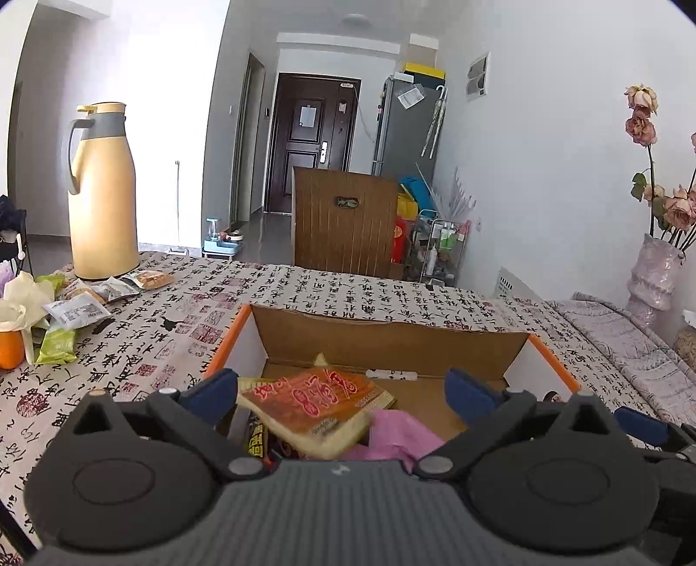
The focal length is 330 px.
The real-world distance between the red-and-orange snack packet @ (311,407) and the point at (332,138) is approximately 461.6 cm.
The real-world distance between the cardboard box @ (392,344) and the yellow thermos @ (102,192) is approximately 50.4 cm.
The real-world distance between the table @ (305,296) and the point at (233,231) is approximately 307.1 cm.
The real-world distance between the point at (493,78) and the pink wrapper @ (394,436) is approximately 218.0 cm.
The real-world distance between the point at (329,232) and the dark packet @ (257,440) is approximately 95.8 cm.
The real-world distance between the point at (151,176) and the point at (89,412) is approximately 292.3 cm.
